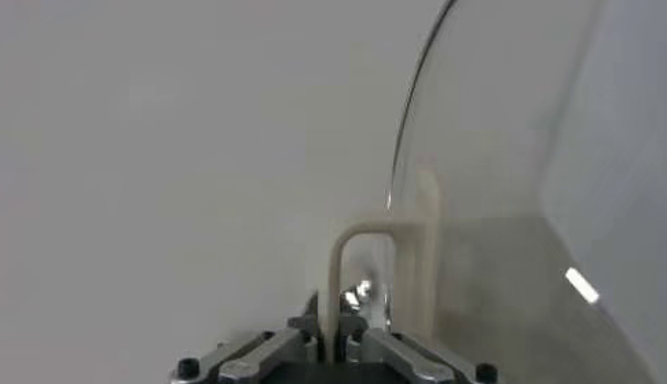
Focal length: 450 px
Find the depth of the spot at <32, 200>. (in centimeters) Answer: 51.2cm.
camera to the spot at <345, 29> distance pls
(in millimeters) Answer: 513mm.
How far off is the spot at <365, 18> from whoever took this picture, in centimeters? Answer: 50.5cm.
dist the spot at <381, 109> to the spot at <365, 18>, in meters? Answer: 0.108m.
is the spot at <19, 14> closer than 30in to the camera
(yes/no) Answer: Yes.
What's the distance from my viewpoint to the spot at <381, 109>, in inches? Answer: 22.1in.
